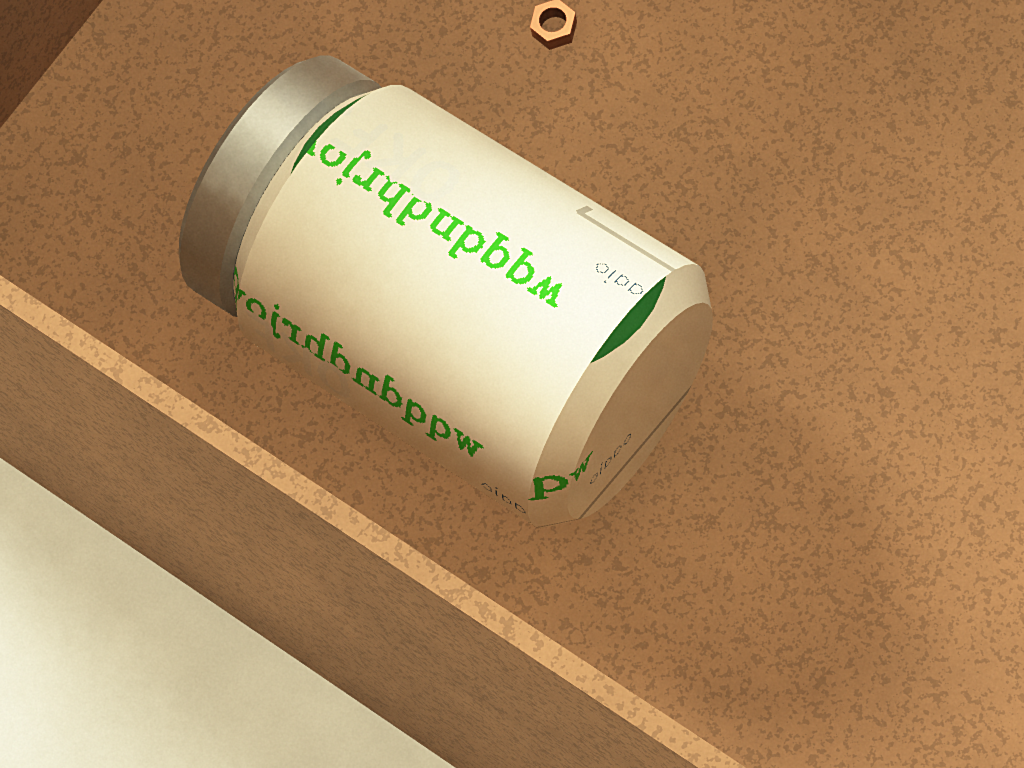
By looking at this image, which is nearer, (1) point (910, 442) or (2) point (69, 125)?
(1) point (910, 442)

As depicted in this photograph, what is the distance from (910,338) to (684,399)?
2.06 inches

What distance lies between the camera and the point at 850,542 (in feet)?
2.449

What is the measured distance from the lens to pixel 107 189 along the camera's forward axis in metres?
0.797

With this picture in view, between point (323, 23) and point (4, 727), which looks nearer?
point (4, 727)

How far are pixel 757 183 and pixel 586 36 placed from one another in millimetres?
56

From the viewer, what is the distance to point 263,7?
2.655 feet

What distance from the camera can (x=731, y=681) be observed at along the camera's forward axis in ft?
2.422

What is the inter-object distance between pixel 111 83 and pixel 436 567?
26.3cm

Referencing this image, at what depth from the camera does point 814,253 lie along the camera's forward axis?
771 mm

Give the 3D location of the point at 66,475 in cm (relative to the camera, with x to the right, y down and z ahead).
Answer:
(-9.6, 2.0, 73.6)

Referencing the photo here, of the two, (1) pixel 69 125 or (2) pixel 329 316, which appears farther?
(1) pixel 69 125

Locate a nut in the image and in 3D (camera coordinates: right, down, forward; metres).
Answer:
(552, 12), at (0.009, -0.087, 0.797)

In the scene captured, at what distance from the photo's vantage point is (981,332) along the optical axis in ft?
2.494

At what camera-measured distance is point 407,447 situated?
76.6 centimetres

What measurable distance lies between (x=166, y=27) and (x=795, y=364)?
173mm

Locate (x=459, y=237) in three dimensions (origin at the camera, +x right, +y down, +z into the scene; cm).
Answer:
(-1.1, -3.1, 71.0)

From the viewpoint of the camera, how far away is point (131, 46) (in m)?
0.810
